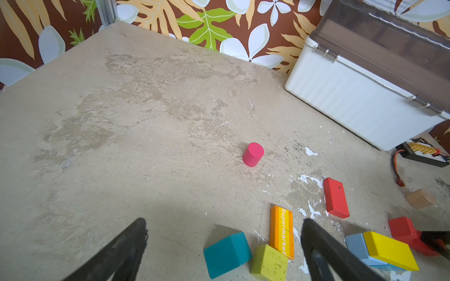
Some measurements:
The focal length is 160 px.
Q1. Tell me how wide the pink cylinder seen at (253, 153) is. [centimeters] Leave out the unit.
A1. 2.8

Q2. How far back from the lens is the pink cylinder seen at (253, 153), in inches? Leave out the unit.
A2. 10.5

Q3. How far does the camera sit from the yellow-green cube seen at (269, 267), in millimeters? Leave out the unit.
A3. 175

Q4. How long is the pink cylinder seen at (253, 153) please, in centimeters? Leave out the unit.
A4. 4.1

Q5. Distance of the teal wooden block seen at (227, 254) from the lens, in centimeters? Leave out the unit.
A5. 18.0

